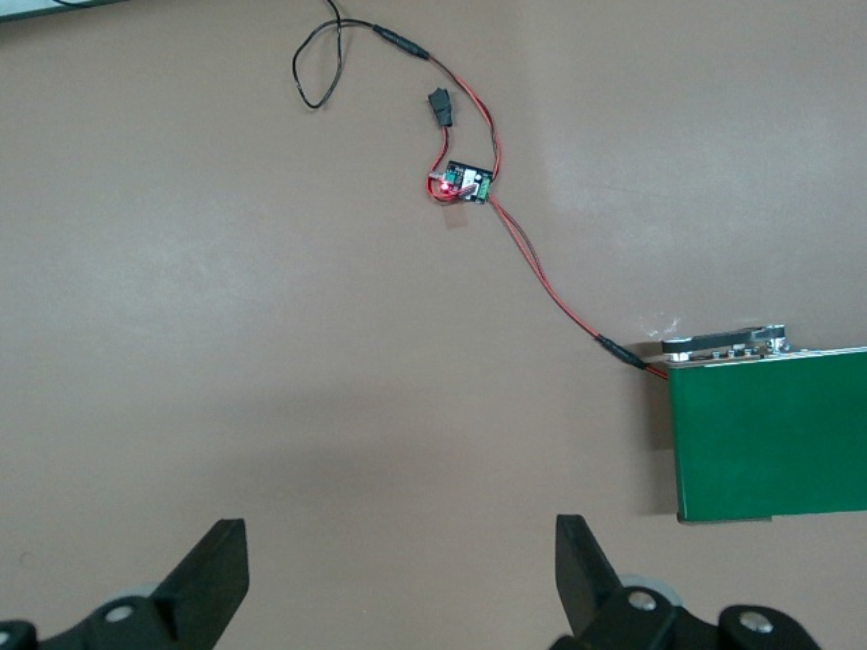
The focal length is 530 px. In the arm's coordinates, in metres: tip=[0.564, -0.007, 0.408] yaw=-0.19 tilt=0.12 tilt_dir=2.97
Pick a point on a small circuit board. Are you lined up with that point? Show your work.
Small circuit board: at (458, 176)
Spot straight below the gripper: (474, 353)
Error right in the image ≈ -0.015 m
Error up in the image ≈ 0.188 m
Image right, in the arm's axes = (cos(yaw), sin(yaw)) = (cos(-0.19), sin(-0.19)) = (0.982, -0.189)
Image up, in the arm's axes = (-sin(yaw), cos(yaw)) = (0.189, 0.982)
Move = error right × image right + error up × image up = -0.015 × (0.982, -0.189) + 0.188 × (0.189, 0.982) = (0.021, 0.187) m
Target = tip + move = (0.564, -0.007) + (0.021, 0.187) = (0.585, 0.180) m
Length of the move = √(0.021² + 0.187²) = 0.188 m
Lined up (within 0.02 m)? 0.188 ≥ 0.02, so no
